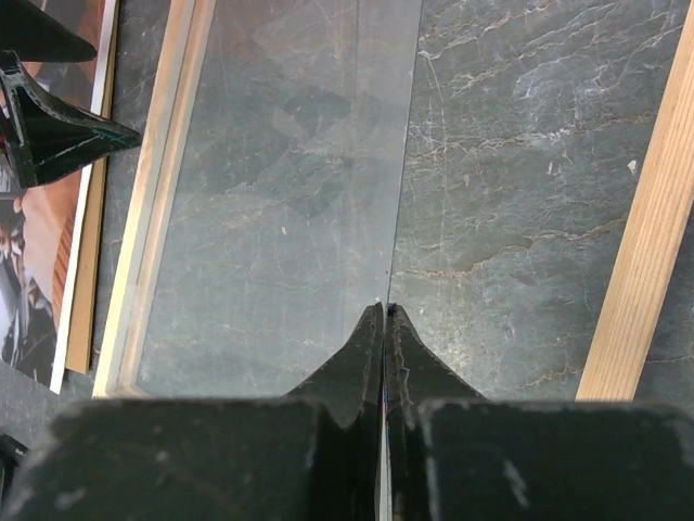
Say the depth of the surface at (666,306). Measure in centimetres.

17.3 cm

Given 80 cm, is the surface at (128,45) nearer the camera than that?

yes

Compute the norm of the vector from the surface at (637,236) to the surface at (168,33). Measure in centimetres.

32.3 cm

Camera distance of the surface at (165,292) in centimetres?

35.5 cm

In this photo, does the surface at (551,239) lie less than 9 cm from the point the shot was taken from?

no

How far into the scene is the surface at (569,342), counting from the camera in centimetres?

19.3 cm

